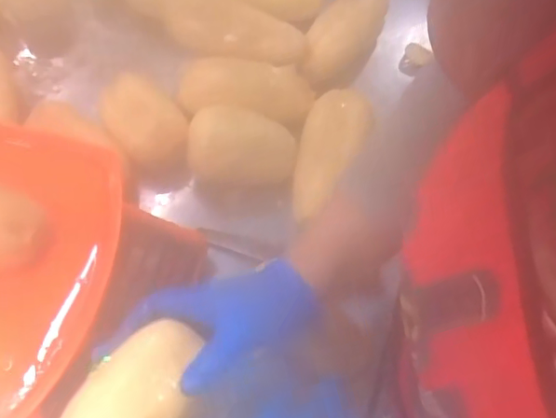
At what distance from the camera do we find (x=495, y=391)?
0.265 metres

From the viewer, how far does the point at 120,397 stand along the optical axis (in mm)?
377

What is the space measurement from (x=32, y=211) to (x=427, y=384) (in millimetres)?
327

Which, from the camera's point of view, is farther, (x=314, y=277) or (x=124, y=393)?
(x=314, y=277)

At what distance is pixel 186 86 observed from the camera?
1.988 ft

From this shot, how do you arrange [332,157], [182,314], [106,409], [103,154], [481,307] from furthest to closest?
[332,157], [103,154], [182,314], [106,409], [481,307]

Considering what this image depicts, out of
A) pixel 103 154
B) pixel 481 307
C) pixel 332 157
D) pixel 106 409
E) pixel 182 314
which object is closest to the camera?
pixel 481 307

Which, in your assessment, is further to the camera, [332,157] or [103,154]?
[332,157]

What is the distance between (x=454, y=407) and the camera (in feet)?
0.969

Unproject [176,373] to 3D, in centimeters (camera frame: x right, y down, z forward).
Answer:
(-7.3, 11.7, 38.5)

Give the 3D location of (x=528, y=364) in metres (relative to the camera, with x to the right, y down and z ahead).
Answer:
(0.109, 0.068, 0.250)

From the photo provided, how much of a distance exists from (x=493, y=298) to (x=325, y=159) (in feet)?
1.140

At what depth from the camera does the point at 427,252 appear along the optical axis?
311 mm

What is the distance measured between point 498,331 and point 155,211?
1.444 ft

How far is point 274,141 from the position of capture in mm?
625

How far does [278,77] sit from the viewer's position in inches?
26.10

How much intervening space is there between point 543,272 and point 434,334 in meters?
0.076

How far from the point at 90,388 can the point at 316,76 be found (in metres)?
0.460

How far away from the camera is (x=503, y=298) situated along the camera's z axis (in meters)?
0.261

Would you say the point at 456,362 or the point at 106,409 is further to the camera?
the point at 106,409

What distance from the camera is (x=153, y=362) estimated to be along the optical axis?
1.274 feet

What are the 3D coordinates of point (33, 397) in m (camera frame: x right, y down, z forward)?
(-0.191, 0.148, 0.414)

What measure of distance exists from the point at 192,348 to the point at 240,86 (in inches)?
13.45
